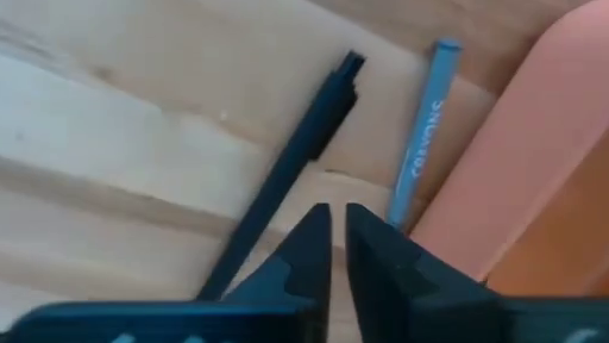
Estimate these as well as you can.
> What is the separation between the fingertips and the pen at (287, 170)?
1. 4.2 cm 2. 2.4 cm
1. 4.2 cm
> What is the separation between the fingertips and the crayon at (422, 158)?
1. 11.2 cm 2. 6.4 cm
2. 6.4 cm
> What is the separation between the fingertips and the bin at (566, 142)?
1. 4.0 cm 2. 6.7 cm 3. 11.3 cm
2. 6.7 cm
